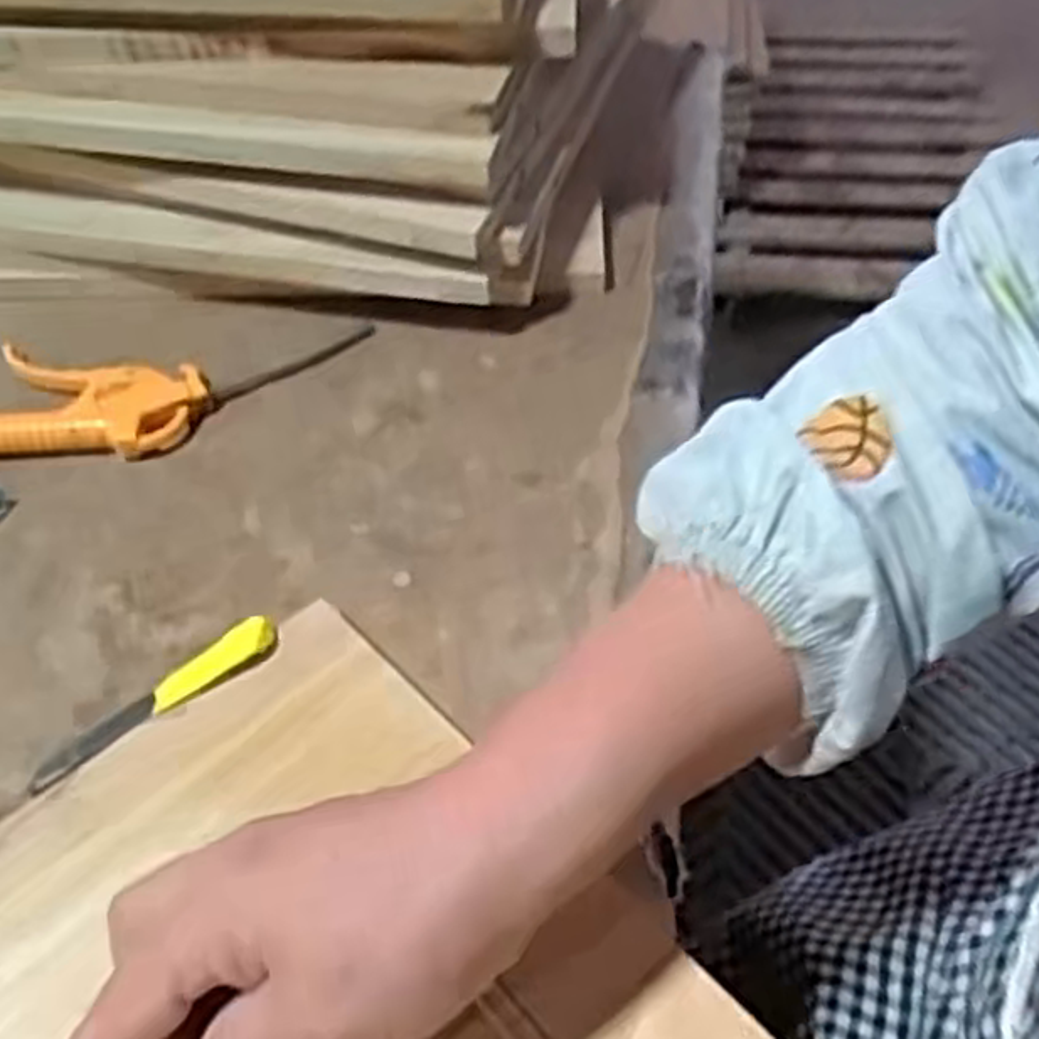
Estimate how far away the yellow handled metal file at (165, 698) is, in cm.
43.6
